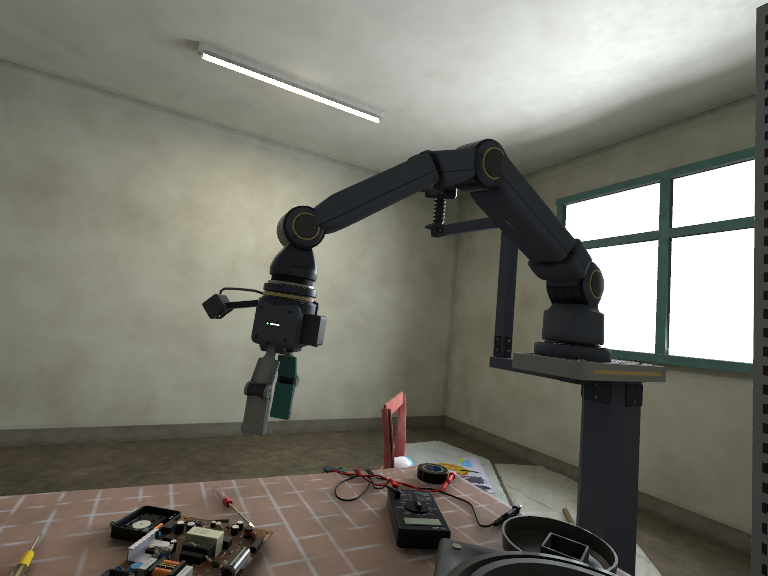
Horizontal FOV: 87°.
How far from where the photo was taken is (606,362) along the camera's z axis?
0.707 m

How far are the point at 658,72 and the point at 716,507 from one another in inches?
96.29

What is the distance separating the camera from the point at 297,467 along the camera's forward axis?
108.26 inches

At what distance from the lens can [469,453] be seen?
135.02 inches

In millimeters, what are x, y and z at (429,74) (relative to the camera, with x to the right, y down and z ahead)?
(276, -1293, 2439)

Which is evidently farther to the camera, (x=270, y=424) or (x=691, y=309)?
(x=270, y=424)

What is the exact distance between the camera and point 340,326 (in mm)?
3817

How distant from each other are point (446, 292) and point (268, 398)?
4.092m

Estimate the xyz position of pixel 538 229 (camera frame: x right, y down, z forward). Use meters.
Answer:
(0.249, -0.094, 0.648)

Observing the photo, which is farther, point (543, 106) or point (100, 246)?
point (100, 246)

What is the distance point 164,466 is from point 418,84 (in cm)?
290.8

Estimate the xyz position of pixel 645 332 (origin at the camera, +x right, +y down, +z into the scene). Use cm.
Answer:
(174.7, 29.7, 269.0)

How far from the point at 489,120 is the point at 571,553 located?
2883 millimetres

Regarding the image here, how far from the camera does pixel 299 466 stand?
2.772m

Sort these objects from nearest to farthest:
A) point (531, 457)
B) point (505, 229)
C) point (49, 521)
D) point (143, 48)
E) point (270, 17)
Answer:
point (49, 521) < point (505, 229) < point (270, 17) < point (143, 48) < point (531, 457)

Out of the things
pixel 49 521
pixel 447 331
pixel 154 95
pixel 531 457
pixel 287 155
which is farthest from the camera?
pixel 447 331

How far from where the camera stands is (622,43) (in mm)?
2045

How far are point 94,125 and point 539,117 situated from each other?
319.4cm

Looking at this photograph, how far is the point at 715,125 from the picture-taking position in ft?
8.168

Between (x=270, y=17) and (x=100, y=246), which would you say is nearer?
(x=270, y=17)

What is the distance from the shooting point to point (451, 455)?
331.5 centimetres

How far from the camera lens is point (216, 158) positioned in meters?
3.333

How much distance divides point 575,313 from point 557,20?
6.118 ft
